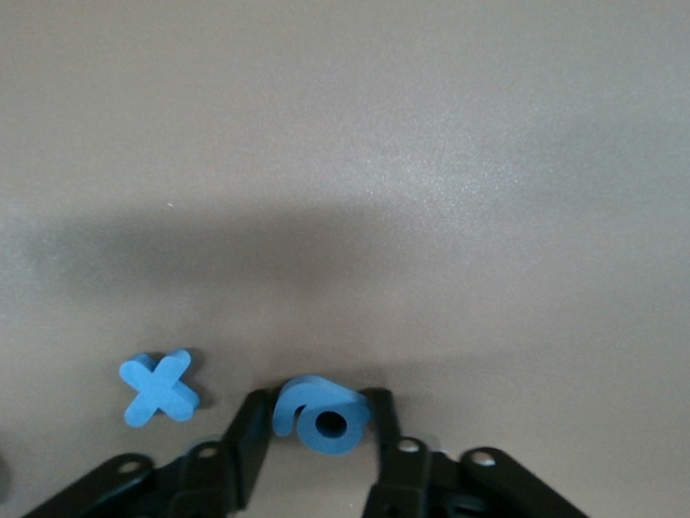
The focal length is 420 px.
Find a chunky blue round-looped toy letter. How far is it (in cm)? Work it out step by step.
Pixel: (334, 416)
Edge pixels: (278, 397), (363, 432)
Size in the image = sqrt((363 - 278)**2 + (432 - 397)**2) = 92 px
Real size ~ 3.3 cm
Depth = focal length * real size / size in the image = 420 * 3.3 / 92 = 15.1 cm
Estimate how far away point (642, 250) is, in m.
0.154
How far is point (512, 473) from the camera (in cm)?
10.1
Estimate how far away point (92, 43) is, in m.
0.140
